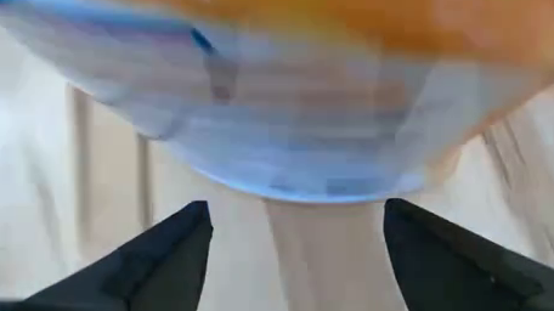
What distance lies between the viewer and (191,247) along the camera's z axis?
0.269 feet

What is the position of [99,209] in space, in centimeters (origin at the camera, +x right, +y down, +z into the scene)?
(-8.2, 2.5, 18.0)

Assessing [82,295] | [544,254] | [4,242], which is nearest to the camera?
[82,295]

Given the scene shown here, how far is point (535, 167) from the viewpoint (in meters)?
0.16

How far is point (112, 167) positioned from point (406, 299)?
0.14 meters

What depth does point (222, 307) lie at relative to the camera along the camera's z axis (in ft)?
0.53

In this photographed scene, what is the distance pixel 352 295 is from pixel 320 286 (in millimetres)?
13

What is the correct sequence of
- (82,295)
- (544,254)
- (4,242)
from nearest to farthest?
(82,295)
(544,254)
(4,242)

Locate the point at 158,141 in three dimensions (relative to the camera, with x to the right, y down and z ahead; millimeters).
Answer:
(-55, -7, 184)

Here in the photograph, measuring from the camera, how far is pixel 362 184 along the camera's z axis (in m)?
0.17

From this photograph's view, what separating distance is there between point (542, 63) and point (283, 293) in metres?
0.15

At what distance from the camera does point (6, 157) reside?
193 mm

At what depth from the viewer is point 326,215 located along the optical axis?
165 mm

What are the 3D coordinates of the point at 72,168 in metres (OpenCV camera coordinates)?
(-0.098, 0.006, 0.187)

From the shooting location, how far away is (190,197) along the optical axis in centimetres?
17.5

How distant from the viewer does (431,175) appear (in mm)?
163

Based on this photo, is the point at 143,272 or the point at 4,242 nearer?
the point at 143,272

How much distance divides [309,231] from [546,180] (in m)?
0.10

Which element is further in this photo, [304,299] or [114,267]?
[304,299]

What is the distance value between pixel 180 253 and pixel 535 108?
0.16m

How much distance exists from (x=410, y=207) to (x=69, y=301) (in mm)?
77

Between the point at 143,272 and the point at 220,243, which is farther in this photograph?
the point at 220,243

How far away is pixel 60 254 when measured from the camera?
0.18 meters
